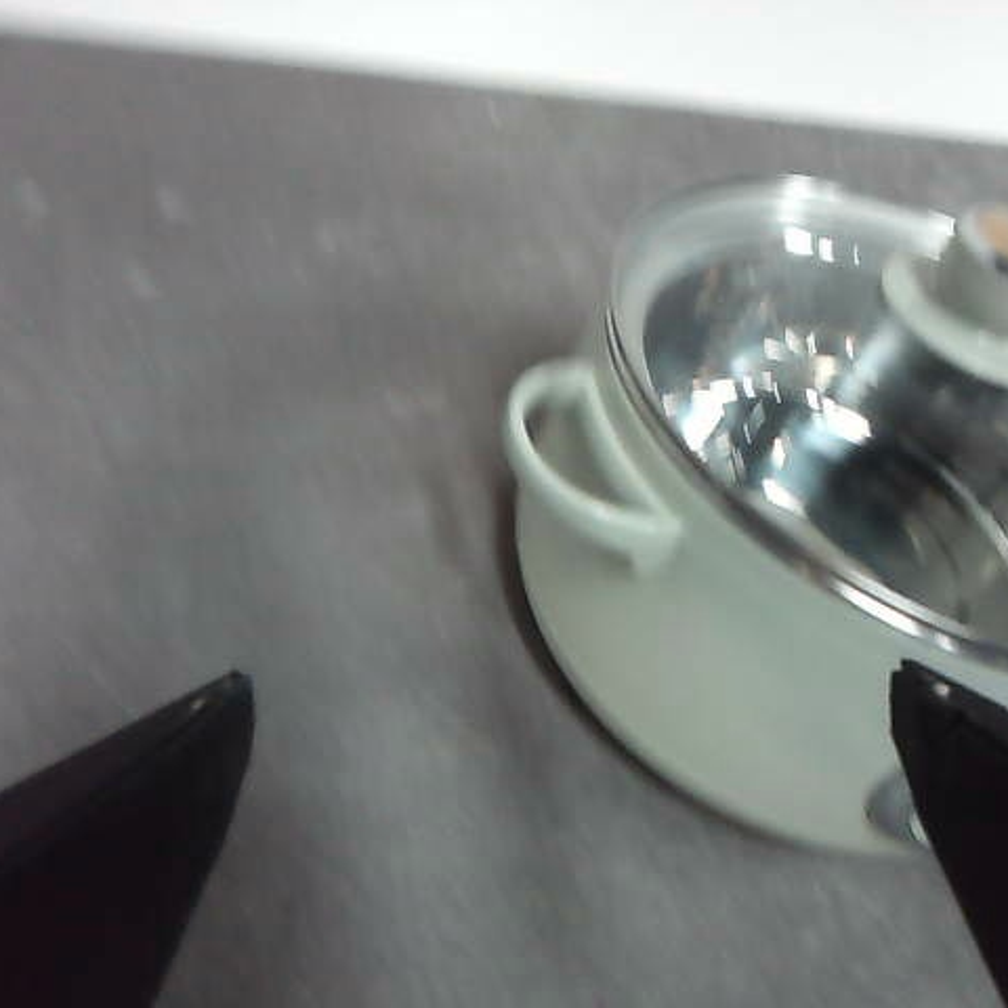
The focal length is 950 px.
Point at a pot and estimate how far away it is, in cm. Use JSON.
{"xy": [849, 439], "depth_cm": 42.5}
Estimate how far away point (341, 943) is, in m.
0.289
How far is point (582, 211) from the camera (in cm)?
62.8
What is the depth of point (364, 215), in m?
0.555
